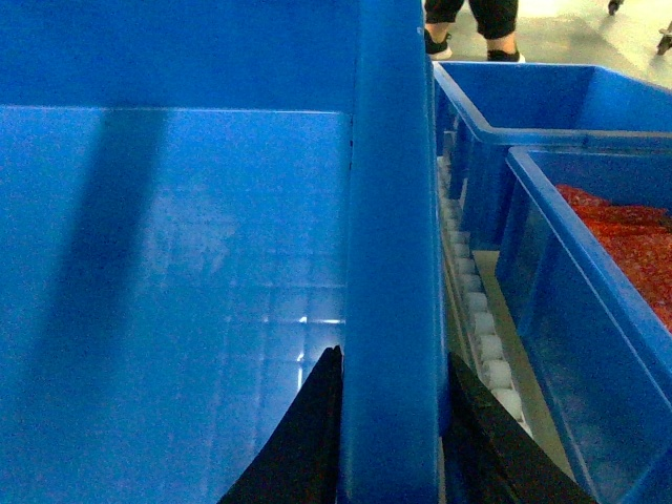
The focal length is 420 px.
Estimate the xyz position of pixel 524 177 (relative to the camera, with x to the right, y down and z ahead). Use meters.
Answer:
(0.175, -0.079, 0.402)

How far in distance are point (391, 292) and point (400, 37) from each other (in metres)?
0.069

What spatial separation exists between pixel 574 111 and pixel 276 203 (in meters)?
0.817

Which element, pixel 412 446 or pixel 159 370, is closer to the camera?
pixel 412 446

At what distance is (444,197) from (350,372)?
0.607 metres

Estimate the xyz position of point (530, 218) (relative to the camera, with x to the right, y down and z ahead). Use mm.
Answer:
(182, -40, 404)

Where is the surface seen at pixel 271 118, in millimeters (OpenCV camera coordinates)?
(-49, -99, 291)

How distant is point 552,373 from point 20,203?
432 mm

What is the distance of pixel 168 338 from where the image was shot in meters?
0.234

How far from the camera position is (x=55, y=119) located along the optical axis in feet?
0.950

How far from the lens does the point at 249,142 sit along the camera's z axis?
0.933 ft

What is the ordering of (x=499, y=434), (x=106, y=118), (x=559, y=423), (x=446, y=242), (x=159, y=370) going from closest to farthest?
1. (x=499, y=434)
2. (x=159, y=370)
3. (x=106, y=118)
4. (x=559, y=423)
5. (x=446, y=242)

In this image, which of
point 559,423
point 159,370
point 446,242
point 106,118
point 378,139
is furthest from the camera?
point 446,242

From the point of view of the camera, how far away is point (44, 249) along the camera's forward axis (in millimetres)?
253

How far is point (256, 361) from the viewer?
0.227 meters

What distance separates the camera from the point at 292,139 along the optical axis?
285mm

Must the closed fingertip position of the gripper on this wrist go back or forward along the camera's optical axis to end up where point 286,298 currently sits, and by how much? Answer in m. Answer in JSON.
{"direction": "forward", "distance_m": 0.142}

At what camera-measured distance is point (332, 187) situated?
27.2 centimetres

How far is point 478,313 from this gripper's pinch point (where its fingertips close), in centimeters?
41.8

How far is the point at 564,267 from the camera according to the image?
0.330 metres

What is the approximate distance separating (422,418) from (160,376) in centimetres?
19.3

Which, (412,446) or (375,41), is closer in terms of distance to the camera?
(412,446)

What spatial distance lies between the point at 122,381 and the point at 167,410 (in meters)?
0.030

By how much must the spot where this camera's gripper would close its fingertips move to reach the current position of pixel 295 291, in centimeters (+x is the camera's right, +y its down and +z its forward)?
(-3.6, -0.5, 14.4)

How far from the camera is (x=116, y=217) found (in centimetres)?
26.2

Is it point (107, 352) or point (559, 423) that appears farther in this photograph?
point (559, 423)

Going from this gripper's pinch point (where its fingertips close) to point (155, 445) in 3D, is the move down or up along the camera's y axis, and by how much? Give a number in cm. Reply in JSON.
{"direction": "down", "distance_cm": 7.0}
